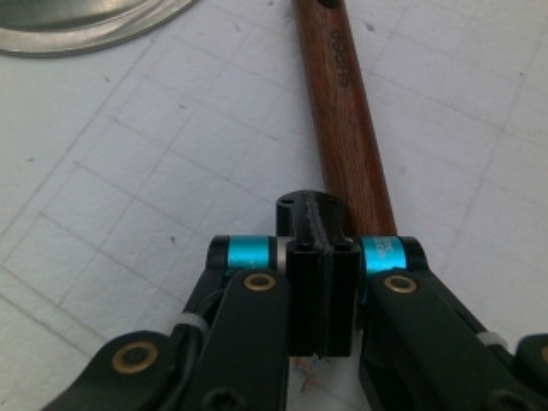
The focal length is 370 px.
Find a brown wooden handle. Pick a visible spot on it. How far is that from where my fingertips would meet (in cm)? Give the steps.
Where the fingertips would meet: at (302, 230), depth ≈ 11.4 cm
Brown wooden handle: at (355, 182), depth ≈ 9.0 cm
Forward = object depth - fingertip depth = 9.0 - 11.4 = -2.4 cm
Right of the fingertips ≈ 1.1 cm
Down from the fingertips ≈ -1.3 cm
Total distance = √(forward² + right² + down²) = √((-2.4)² + 1.1² + (-1.3)²) = 2.9 cm
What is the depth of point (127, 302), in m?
0.109
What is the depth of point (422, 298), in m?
0.065
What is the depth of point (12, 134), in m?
0.129
